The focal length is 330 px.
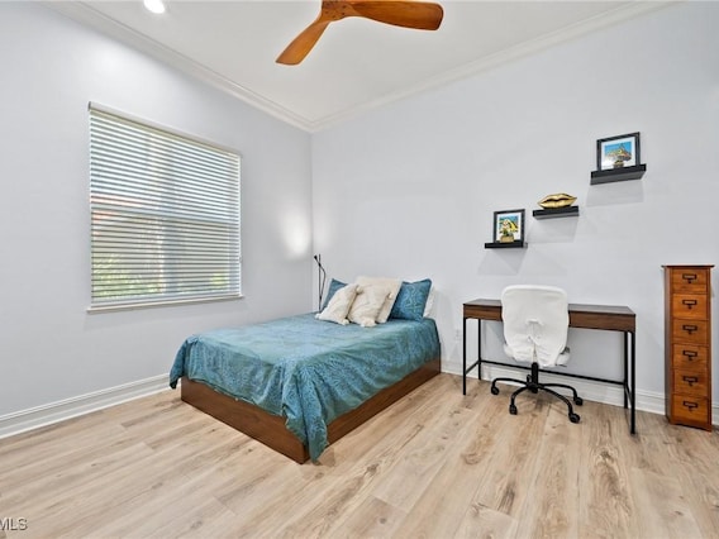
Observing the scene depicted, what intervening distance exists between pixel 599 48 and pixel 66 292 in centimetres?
451

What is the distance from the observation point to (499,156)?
3159 millimetres

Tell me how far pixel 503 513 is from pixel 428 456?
1.65 ft

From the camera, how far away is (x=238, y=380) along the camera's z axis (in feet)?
7.09

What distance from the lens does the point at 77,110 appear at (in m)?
2.39

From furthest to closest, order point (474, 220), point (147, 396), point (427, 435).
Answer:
point (474, 220) > point (147, 396) > point (427, 435)

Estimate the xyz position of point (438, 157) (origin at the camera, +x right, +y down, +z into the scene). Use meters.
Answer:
(0.81, -1.17, 3.50)

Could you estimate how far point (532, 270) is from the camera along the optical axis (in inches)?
118

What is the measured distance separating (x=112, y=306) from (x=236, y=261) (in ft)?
4.09

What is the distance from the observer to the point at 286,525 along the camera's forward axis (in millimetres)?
1406

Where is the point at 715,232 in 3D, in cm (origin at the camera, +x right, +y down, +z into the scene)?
(242, -25, 239)

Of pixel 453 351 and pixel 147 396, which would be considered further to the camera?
pixel 453 351

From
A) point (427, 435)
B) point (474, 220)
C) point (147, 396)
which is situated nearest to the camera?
point (427, 435)

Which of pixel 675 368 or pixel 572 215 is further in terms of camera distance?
pixel 572 215

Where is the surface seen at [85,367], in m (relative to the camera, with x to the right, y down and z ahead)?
(-2.09, 0.75, 2.43)

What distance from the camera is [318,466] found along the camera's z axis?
1835mm

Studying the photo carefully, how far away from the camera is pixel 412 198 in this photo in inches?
144

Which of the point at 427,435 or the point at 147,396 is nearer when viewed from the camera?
the point at 427,435

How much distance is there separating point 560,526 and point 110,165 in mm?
3612

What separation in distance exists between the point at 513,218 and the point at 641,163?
36.3 inches

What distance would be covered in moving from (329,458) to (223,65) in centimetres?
346

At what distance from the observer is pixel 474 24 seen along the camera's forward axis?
2710 millimetres

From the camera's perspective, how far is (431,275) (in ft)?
11.6
